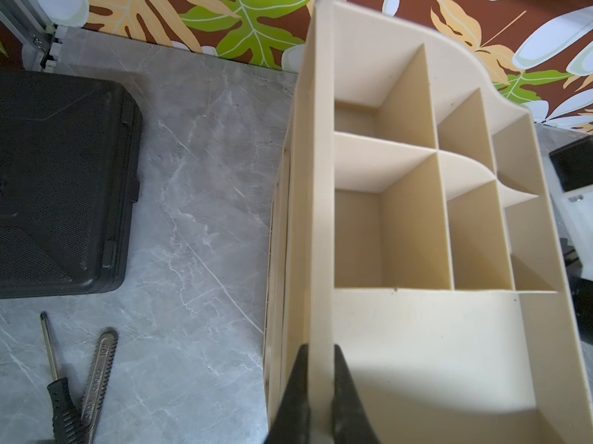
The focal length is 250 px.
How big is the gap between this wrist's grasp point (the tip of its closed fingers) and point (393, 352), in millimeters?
65

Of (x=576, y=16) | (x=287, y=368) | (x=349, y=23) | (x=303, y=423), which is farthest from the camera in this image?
(x=576, y=16)

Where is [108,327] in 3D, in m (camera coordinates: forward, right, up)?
(0.313, -0.218, -0.115)

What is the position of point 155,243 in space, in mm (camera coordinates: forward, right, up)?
(342, -181, -26)

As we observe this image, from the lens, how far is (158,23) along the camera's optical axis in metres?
0.397

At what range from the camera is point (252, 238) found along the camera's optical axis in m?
0.362

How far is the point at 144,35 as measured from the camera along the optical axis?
1.365ft

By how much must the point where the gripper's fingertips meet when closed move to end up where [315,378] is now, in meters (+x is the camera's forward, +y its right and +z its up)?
(-0.023, -0.003, 0.007)

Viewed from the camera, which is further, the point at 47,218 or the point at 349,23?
the point at 47,218

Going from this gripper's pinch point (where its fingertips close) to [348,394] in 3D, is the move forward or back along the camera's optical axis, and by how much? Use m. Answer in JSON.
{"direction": "back", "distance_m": 0.027}

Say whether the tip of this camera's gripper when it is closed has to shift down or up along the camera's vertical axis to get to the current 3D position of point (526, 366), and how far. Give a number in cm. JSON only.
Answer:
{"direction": "down", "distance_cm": 3.5}

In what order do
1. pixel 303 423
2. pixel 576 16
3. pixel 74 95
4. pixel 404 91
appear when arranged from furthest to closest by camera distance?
pixel 576 16
pixel 74 95
pixel 404 91
pixel 303 423

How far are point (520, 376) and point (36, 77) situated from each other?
1.683 feet

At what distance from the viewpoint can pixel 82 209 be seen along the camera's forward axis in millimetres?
278

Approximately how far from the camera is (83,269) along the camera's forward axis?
26.6 cm

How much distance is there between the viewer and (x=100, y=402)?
29.3cm

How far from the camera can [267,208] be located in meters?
0.375

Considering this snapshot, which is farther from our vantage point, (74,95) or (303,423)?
(74,95)

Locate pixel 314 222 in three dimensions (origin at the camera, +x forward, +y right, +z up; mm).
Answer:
(79, 6, 0)

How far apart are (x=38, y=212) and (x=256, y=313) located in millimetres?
248

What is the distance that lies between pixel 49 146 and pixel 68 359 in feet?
0.717

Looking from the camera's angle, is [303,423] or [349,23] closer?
[303,423]

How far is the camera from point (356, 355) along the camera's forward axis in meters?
0.135

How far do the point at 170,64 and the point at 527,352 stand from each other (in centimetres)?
52.5

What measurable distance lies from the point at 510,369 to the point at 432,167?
130mm

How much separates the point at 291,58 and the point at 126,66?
0.822 feet

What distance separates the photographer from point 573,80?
1.405 ft
